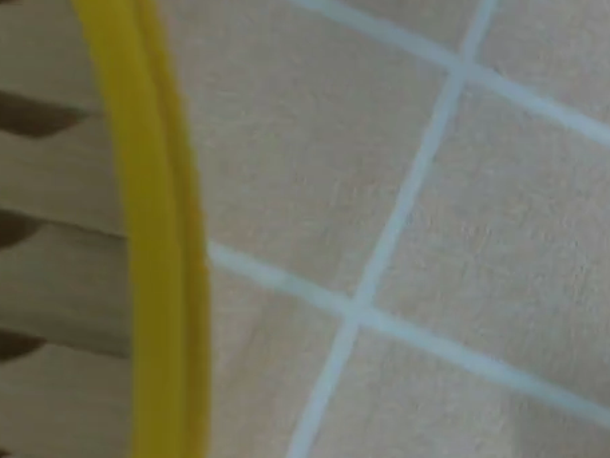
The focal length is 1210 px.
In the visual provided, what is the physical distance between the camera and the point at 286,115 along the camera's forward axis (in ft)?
0.597

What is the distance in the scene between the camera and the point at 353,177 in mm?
183

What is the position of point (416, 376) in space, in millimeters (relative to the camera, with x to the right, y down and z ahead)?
(17, 22, 181)

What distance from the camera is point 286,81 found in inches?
7.17

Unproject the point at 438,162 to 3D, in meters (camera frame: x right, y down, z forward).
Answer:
(0.020, -0.010, 0.185)

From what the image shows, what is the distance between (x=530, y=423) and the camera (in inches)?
7.21

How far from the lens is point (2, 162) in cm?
16.0

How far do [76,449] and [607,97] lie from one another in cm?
9.6

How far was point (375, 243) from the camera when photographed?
7.18 inches

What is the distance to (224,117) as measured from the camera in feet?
0.592

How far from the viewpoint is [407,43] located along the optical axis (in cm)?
18.5

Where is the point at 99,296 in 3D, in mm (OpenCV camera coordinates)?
(-27, 9, 160)

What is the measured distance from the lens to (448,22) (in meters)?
0.186

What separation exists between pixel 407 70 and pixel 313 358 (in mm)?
46
